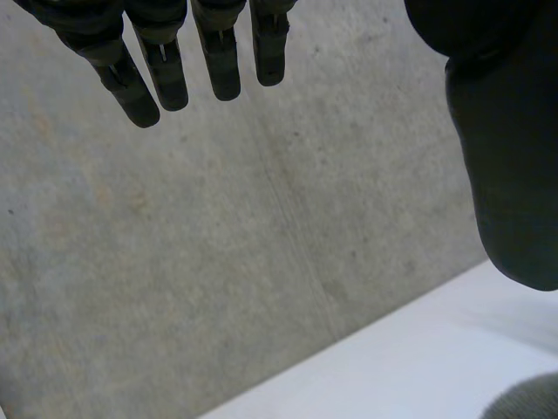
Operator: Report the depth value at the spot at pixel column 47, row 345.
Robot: About 22.6 in.
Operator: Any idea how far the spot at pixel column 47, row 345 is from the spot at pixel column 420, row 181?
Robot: About 31.0 in.
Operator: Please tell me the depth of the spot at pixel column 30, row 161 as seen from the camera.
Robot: About 22.5 in.
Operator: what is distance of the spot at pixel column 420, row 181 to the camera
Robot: About 29.9 in.
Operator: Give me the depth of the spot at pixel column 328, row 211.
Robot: About 27.7 in.
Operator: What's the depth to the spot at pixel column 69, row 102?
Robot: About 23.1 in.
